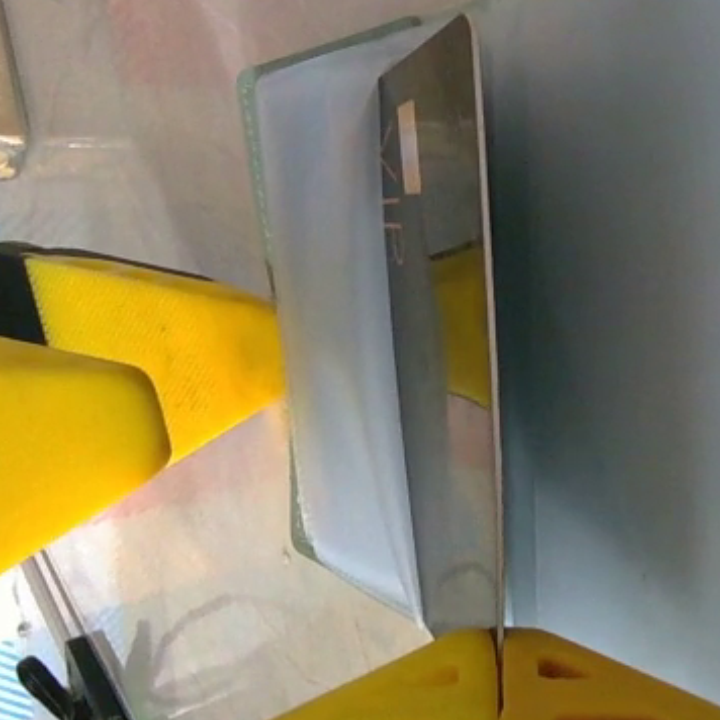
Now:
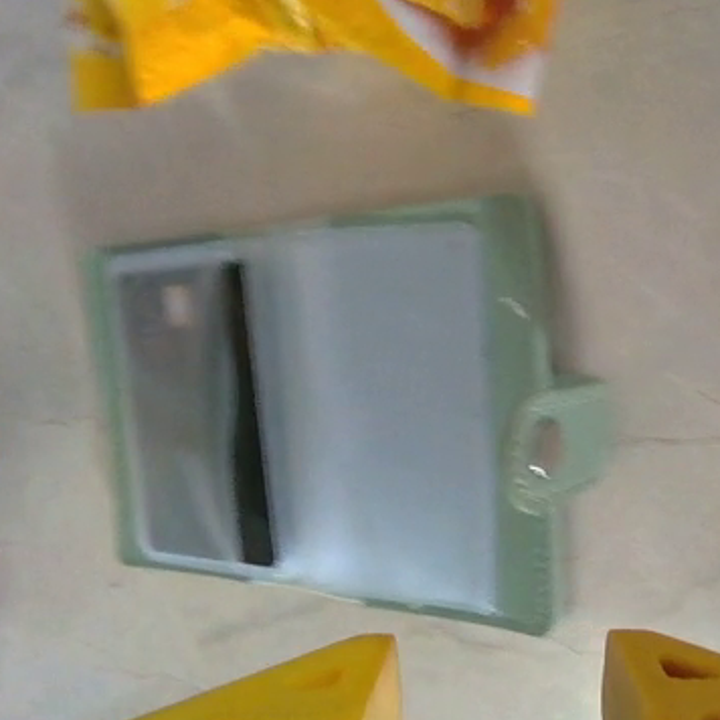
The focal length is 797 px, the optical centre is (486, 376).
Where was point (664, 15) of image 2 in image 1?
out of view
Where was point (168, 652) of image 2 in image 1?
[338, 671]
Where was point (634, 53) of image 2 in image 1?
out of view
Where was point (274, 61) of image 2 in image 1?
out of view
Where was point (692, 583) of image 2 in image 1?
out of view
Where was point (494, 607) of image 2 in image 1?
out of view
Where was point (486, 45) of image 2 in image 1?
out of view
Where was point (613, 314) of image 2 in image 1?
out of view
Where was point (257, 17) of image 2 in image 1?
out of view
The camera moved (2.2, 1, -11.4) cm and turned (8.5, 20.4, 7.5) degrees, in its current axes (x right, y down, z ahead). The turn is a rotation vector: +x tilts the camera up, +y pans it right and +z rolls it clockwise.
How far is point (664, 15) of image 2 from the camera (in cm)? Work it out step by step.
In image 1: out of view, so can't triangulate
Estimated depth ≈ 16.3 cm
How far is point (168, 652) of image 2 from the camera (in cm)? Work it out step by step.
In image 1: (338, 671)
Lens distortion: small
With the camera's turn undone = (338, 671) rotated by (-8.5, -20.4, -7.5) degrees = (44, 913)
Disparity in y = 913 - 652 = 261 px
Pixels from centre = 913 - 376 = 537 px
Depth = (focal length · move down - pixels from centre · move ahead) / disparity = (797 · 1 - 537 · (-11.4)) / 261 = (797 - (-6121.8)) / 261 = 6918.8 / 261 = 26.5 cm
